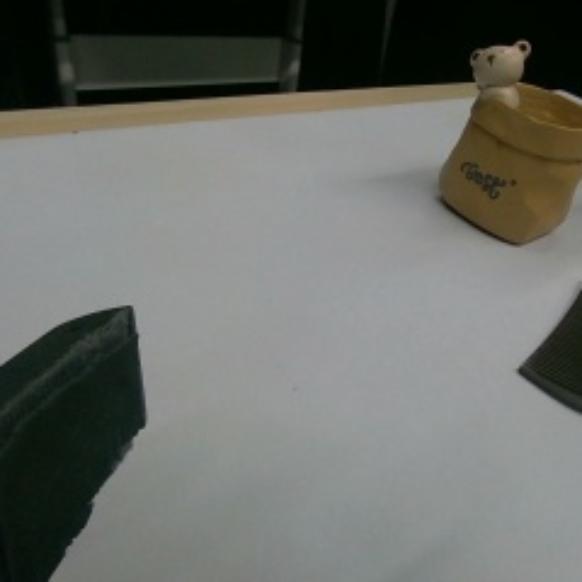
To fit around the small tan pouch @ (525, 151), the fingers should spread 74 millimetres.
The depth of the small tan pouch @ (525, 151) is 296 millimetres.
